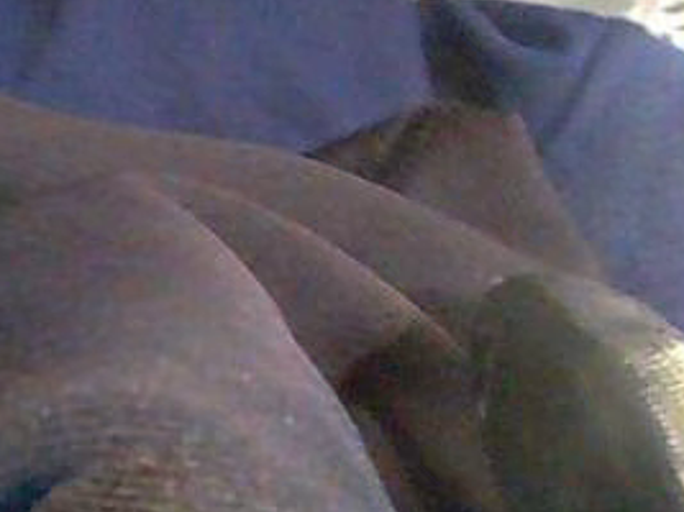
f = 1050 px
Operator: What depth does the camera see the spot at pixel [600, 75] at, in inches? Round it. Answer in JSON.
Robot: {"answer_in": 7}
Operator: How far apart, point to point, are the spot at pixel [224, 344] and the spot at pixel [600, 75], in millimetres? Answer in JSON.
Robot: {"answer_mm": 121}
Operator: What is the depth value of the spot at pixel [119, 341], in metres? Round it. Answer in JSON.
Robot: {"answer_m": 0.06}
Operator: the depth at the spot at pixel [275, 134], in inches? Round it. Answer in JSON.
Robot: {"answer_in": 7}
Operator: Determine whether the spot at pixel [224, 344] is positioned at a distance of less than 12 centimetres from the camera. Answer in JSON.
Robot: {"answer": true}
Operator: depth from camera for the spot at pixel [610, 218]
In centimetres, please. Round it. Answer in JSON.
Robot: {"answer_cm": 16}
